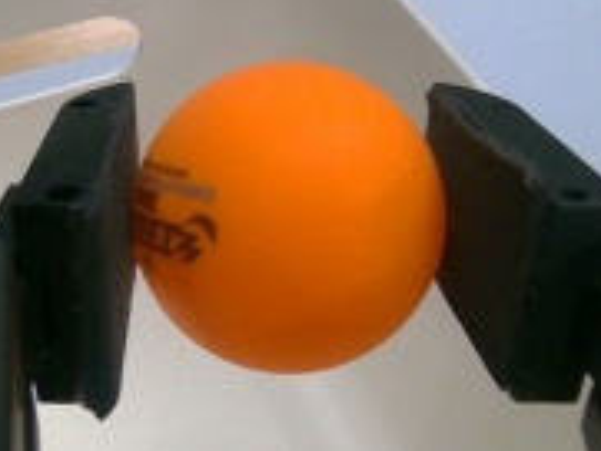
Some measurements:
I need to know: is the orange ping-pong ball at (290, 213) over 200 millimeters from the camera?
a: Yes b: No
b
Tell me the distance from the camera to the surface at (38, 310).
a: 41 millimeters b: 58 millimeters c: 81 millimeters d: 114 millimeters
c
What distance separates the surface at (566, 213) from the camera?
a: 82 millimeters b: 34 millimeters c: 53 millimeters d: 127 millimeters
a
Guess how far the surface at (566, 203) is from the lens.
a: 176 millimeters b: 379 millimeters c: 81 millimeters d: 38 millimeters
c
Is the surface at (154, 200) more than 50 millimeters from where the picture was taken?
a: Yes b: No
a
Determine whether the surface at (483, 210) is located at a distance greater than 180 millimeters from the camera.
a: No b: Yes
a
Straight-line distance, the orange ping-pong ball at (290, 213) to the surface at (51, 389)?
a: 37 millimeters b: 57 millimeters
a
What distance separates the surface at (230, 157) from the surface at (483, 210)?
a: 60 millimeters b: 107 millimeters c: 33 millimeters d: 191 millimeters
c
